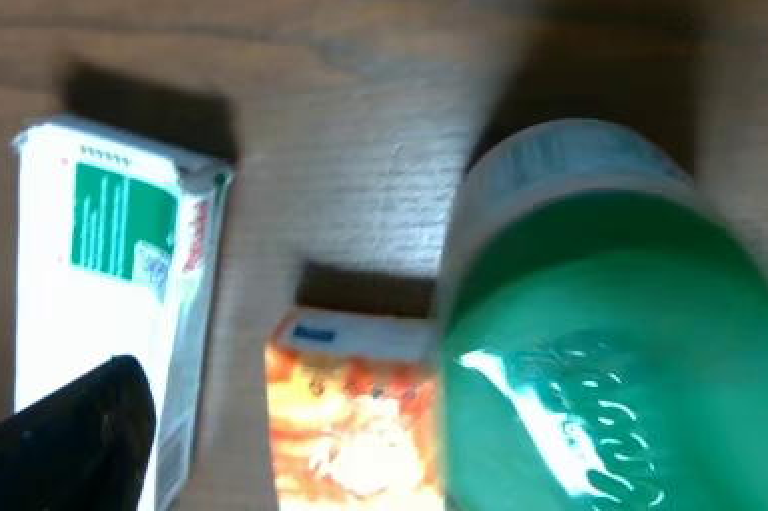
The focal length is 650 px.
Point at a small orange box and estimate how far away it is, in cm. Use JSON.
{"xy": [345, 367], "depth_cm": 17.9}
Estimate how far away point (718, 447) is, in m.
0.099
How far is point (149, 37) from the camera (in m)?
0.184
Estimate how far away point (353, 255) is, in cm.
19.8
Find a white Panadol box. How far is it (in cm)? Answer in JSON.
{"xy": [119, 193], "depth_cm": 17.4}
